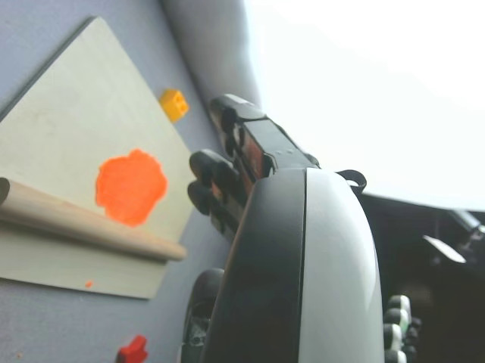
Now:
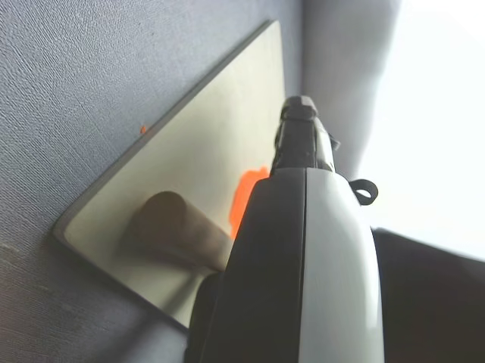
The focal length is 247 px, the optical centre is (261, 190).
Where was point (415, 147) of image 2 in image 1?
[306, 107]
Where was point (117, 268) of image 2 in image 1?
out of view
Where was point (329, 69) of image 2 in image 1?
[201, 40]
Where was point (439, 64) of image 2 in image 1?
[299, 29]
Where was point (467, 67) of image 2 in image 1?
[326, 30]
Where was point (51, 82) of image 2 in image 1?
out of view
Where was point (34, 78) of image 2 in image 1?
out of view
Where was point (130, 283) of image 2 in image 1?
out of view
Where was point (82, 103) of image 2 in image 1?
out of view
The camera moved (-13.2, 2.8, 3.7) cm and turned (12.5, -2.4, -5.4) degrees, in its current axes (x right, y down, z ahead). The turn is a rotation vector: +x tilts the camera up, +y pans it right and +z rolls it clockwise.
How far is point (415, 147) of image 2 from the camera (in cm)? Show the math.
Match in image 1: (306, 107)
Lens distortion: small
Without the rotation = (306, 107) rotated by (-12.5, 2.4, 5.4) degrees = (319, 168)
Disparity in x = 319 - 415 = -96 px
Pixels from centre = 319 - 261 = 58 px
Depth = (focal length * move right - pixels from centre * move ahead) / disparity = (247 * (-13.2) - 58 * 3.7) / (-96) = (-3260.4 - 214.6) / (-96) = -3475 / (-96) = 36.2 cm
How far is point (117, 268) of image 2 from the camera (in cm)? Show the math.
Match in image 1: out of view, so can't triangulate
Estimated depth ~ 11.7 cm
